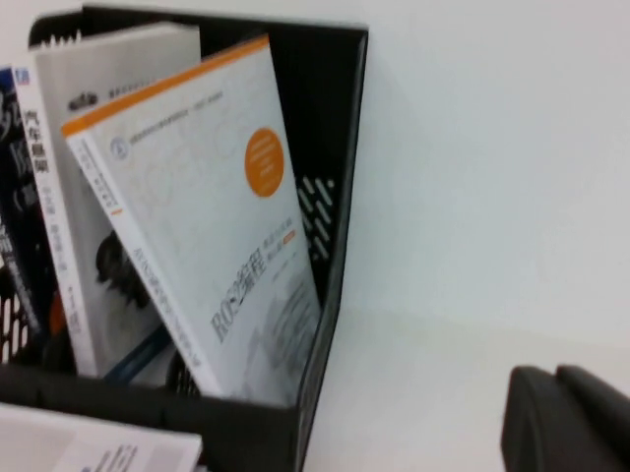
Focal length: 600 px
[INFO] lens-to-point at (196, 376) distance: 36 centimetres
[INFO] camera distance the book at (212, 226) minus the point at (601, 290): -19 centimetres
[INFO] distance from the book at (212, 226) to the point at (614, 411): 31 centimetres
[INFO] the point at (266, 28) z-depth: 49 centimetres
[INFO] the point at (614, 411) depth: 10 centimetres
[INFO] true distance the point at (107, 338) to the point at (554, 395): 37 centimetres
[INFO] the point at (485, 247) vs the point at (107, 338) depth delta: 16 centimetres
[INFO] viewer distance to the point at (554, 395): 10 centimetres
